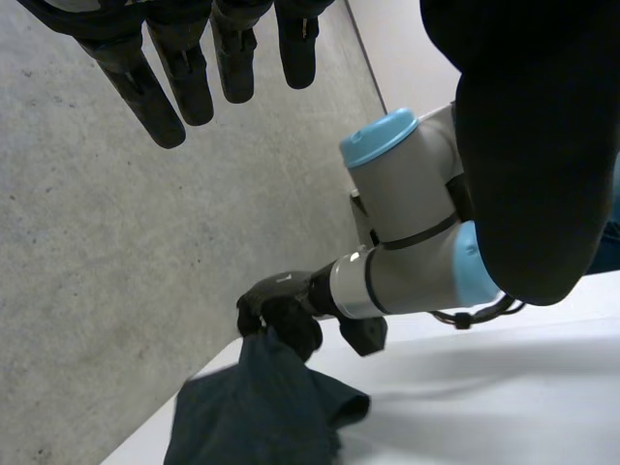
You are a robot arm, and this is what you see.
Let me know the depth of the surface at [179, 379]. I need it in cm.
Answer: Roughly 78.8 cm.
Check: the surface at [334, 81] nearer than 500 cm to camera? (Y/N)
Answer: Y.
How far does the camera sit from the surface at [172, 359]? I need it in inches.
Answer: 30.9 in, roughly.
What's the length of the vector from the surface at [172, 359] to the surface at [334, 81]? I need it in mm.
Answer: My estimate is 1545 mm.
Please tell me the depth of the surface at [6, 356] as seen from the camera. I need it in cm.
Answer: Estimated at 55.4 cm.
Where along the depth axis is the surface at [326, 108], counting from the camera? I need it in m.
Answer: It's about 1.723 m away.
